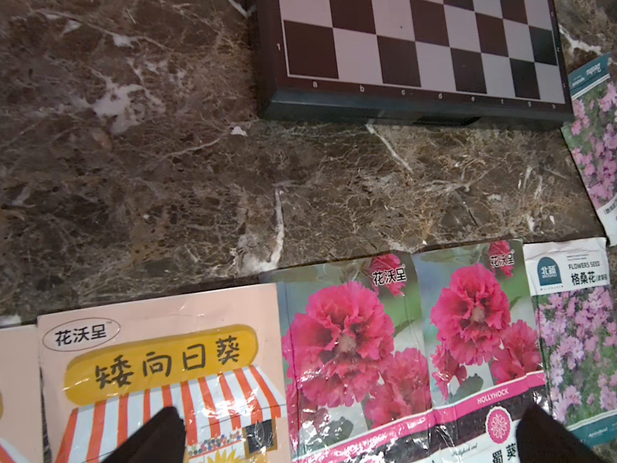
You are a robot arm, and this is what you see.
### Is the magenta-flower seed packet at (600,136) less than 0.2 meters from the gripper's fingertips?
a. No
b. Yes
a. No

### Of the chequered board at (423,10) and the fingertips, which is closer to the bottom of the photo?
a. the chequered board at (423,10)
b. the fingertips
b. the fingertips

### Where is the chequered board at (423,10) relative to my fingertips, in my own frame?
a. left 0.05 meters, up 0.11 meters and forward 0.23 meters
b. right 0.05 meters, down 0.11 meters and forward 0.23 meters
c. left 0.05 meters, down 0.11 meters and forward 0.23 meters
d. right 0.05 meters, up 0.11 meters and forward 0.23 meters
d. right 0.05 meters, up 0.11 meters and forward 0.23 meters

